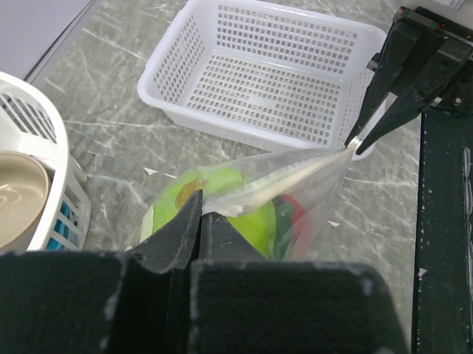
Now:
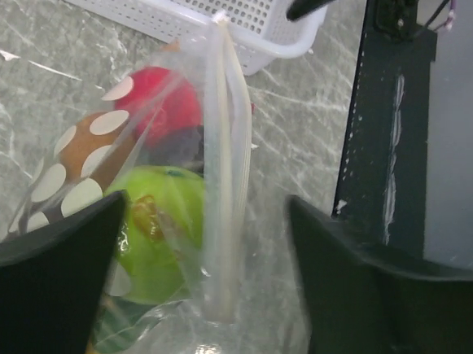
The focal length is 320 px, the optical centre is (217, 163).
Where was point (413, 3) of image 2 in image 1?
[469, 79]
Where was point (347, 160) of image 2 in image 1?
[422, 231]
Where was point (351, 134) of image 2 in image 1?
[423, 207]
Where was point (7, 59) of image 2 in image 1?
[150, 173]
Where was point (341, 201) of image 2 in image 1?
[421, 269]
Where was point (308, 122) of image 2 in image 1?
[381, 199]
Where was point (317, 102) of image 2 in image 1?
[387, 181]
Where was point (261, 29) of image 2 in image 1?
[331, 125]
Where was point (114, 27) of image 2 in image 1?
[218, 140]
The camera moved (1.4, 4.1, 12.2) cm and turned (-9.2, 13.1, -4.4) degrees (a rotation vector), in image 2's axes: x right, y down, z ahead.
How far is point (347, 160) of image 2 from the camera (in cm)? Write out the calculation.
Match in image 1: (422, 231)
Lens distortion: small
Corrected for the turn = (422, 231) rotated by (9.2, -13.1, 4.4) degrees = (324, 185)
Parallax in y = 185 - 160 = 25 px
Pixels from centre = 185 - 163 = 22 px
Depth = (focal length * move down - pixels from centre * move ahead) / parallax = (320 * 4.1 - 22 * 12.2) / 25 = (1312 - 268.4) / 25 = 1043.6 / 25 = 41.7 cm
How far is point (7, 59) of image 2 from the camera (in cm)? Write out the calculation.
Match in image 1: (150, 173)
Lens distortion: small
Corrected for the turn = (150, 173) rotated by (9.2, -13.1, 4.4) degrees = (69, 111)
Parallax in x = 69 - 7 = 62 px
Pixels from centre = 69 - 217 = -148 px
Depth = (focal length * move right - pixels from centre * move ahead) / parallax = (320 * 1.4 - (-148) * 12.2) / 62 = (448 - (-1805.6)) / 62 = 2253.6 / 62 = 36.3 cm
